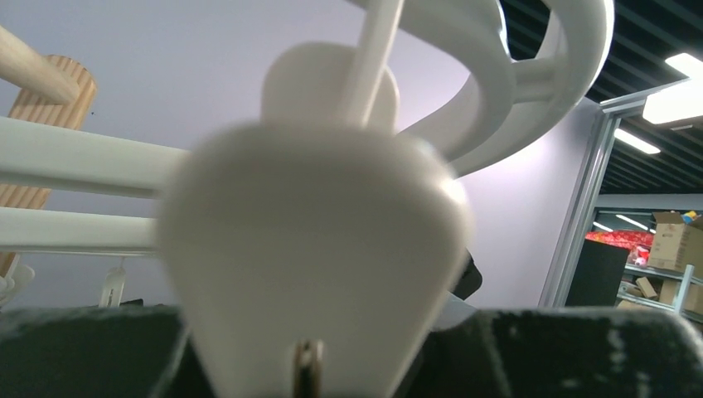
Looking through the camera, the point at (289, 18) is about 0.580 m away.
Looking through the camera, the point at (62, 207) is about 0.494 m away.
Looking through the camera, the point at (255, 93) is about 0.565 m away.
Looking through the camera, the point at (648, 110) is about 0.607 m away.
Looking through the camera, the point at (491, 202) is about 0.669 m away.
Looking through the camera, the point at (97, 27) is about 0.507 m away.
